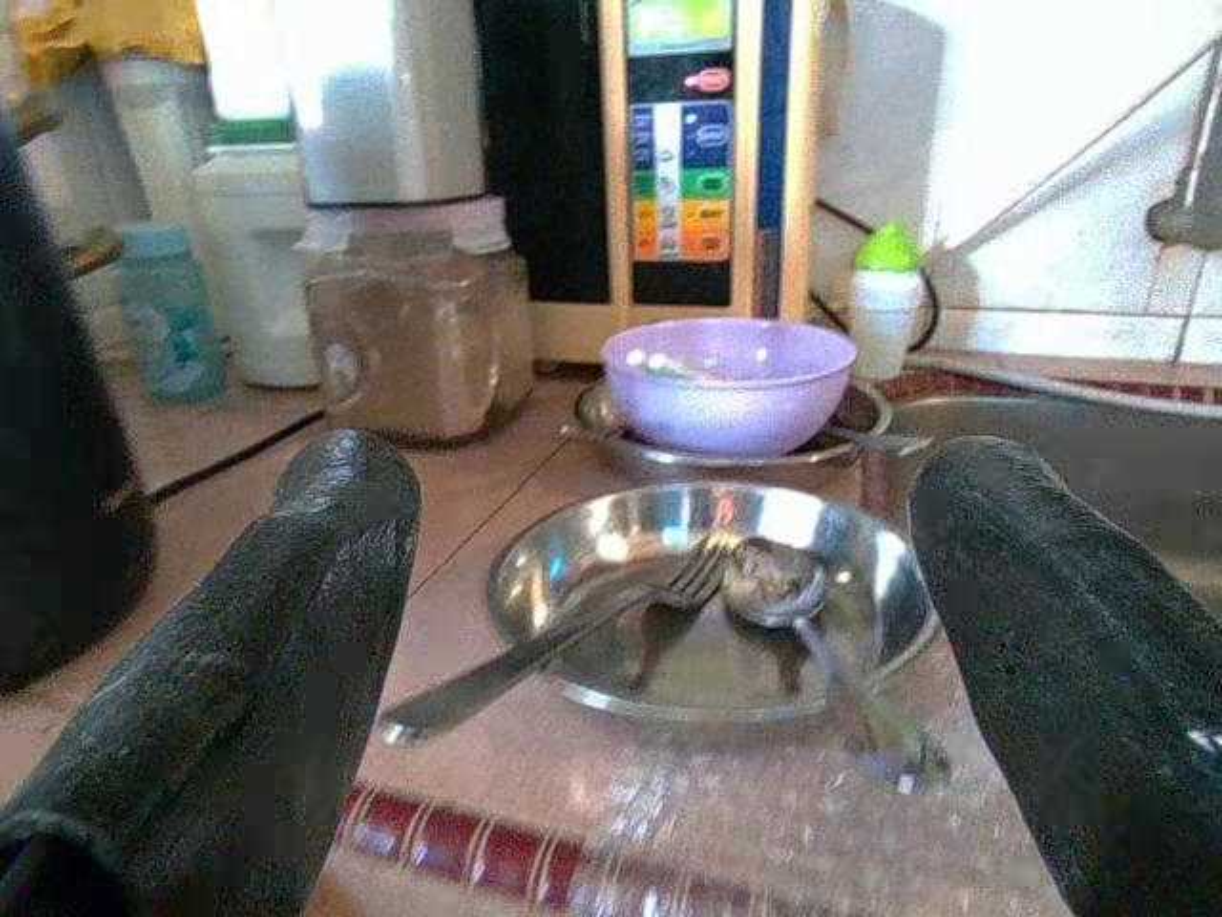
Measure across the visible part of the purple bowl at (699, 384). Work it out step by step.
Actual size ≈ 12.4 cm
Edge pixels: (608, 379), (842, 393)
Size in the image = sqrt((842 - 608)^2 + (393 - 379)^2) = 234 px
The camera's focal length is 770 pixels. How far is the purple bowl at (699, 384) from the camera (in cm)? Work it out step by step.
Depth = focal length * actual size / size in the image = 770 * 12.4 / 234 = 40.8 cm
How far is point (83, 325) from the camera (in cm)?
30.3
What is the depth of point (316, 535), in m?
0.075
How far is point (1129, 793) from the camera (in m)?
0.062
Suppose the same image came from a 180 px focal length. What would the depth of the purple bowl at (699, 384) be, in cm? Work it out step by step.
Depth = focal length * actual size / size in the image = 180 * 12.4 / 234 = 9.5 cm
